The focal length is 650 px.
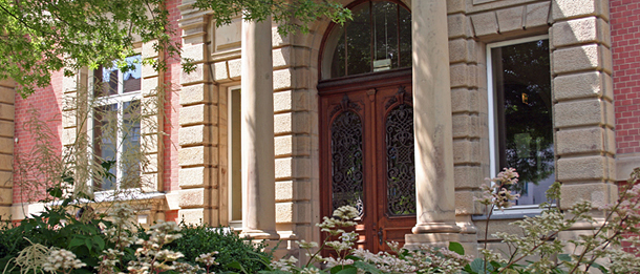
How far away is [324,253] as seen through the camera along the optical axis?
431 inches

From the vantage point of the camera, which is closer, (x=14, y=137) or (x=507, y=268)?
(x=507, y=268)

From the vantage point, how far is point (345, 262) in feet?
11.4

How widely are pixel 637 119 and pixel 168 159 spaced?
858 cm

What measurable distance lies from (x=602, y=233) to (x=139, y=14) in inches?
328

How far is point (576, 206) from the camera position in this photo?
105 inches

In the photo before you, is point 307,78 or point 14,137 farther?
point 14,137

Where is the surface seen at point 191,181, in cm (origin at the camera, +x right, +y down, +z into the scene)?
(-244, 84, 1228)

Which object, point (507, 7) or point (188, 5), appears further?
point (188, 5)

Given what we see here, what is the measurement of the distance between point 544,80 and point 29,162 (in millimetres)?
7116

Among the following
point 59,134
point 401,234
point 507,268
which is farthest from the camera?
point 59,134

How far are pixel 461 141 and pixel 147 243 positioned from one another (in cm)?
781

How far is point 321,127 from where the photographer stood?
37.6 feet

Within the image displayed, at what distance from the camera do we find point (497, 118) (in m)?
9.91

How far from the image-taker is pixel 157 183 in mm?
12992

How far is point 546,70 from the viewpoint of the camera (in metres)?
9.51

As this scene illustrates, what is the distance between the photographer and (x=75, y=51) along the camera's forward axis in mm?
9414

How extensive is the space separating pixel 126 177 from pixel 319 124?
5.38 m

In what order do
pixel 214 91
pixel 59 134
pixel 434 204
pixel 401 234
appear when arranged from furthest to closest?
pixel 59 134
pixel 214 91
pixel 401 234
pixel 434 204

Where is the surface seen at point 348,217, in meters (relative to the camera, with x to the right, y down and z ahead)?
(0.14, 0.38, 3.03)

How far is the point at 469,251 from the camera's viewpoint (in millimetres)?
8930

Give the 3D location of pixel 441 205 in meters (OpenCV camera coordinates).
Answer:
(1.59, 0.89, 8.47)

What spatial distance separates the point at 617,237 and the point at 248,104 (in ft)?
25.2
